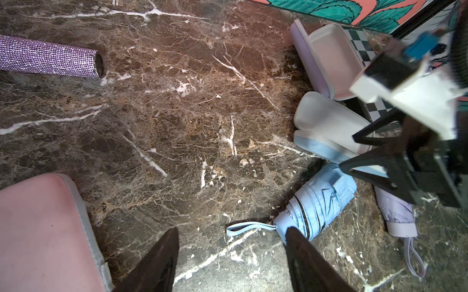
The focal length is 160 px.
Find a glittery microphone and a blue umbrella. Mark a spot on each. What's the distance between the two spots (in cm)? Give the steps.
Glittery microphone: at (48, 56), depth ≈ 21.0 cm
Blue umbrella: at (319, 204), depth ≈ 25.8 cm
Offset across the image ≈ 42.2 cm
Depth offset = 25.8 - 21.0 = 4.8 cm
Total distance = sqrt(offset across the image^2 + depth offset^2) = sqrt(42.2^2 + 4.8^2) = 42.5 cm
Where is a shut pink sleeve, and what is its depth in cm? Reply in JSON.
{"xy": [43, 227], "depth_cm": 15.8}
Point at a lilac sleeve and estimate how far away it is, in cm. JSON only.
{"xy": [331, 60], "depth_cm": 39.8}
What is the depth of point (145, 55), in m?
0.288
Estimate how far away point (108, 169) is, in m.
0.223
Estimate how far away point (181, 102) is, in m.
0.282
